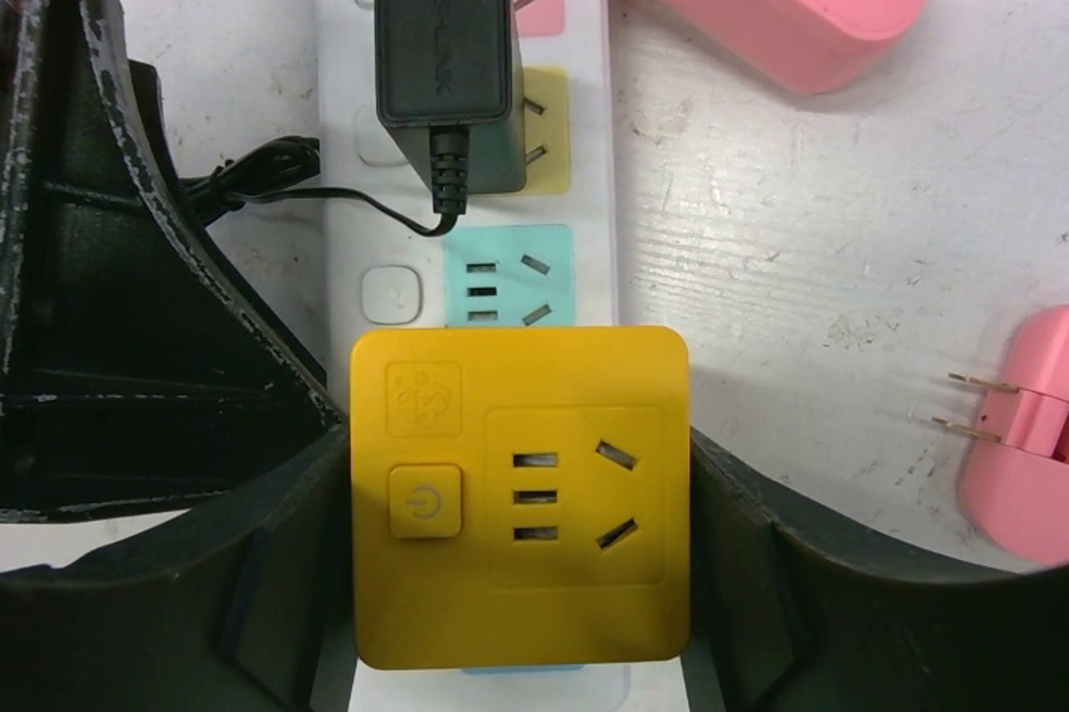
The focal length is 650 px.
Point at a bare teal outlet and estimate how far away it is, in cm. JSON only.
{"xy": [500, 279], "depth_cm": 17.2}
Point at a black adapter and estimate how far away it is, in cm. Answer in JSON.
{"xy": [445, 63], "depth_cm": 12.4}
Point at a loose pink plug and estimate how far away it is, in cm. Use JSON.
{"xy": [1062, 436], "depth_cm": 15.9}
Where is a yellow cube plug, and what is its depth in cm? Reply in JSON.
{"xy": [548, 444], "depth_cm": 11.1}
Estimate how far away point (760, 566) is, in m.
0.084
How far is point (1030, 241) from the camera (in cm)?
16.7
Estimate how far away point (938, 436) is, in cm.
17.4
